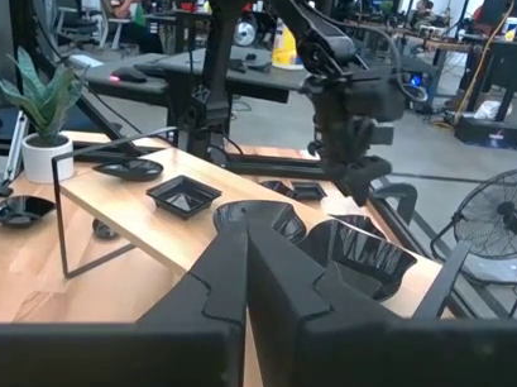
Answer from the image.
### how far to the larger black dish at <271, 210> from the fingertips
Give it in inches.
12.4

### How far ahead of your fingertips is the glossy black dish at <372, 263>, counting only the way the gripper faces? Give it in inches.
8.4

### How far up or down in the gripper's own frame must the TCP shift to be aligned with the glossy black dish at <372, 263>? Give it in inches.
5.9 down

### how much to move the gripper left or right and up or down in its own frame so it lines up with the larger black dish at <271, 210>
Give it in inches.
2.1 right and 5.2 down

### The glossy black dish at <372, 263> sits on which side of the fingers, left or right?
right

